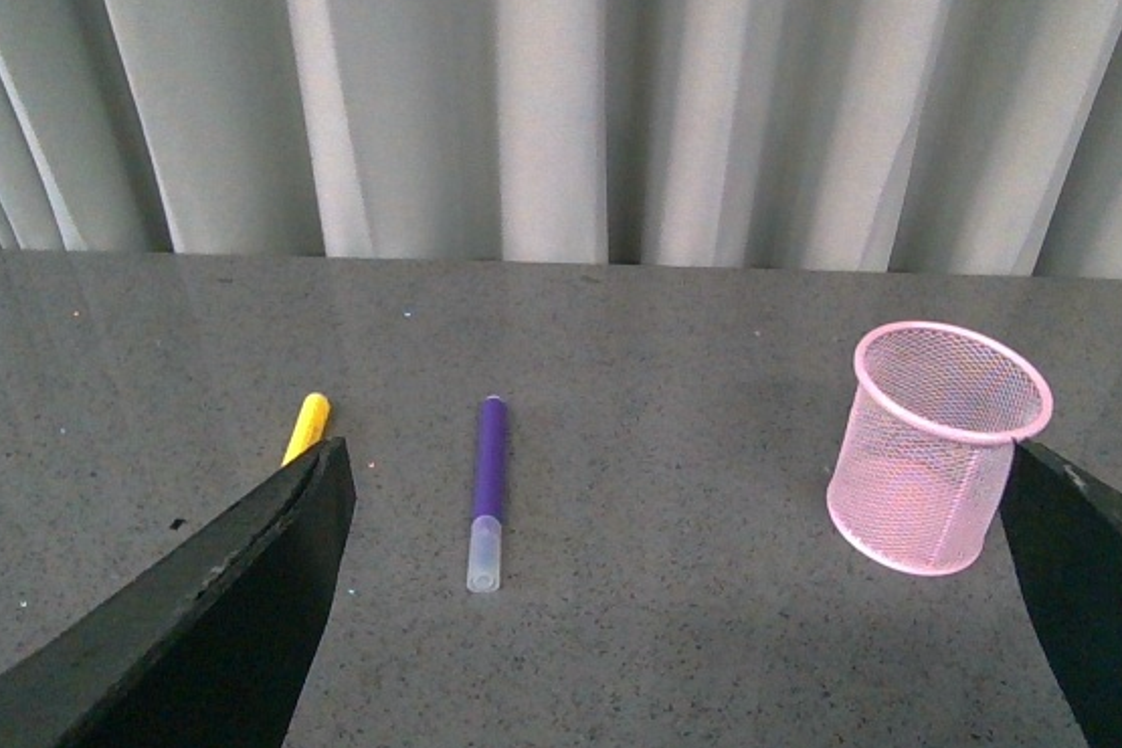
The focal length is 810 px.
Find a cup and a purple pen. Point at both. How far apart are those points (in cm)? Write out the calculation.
Cup: at (939, 445), depth ≈ 35.5 cm
Purple pen: at (490, 492), depth ≈ 42.6 cm
Offset in the image plane ≈ 21.1 cm
Depth offset = 42.6 − 35.5 = 7.1 cm
Distance = √(offset in the image plane² + depth offset²) = √(21.1² + 7.1²) = 22.3 cm
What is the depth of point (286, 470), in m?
0.090
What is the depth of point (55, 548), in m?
0.395
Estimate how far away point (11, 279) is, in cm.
61.8
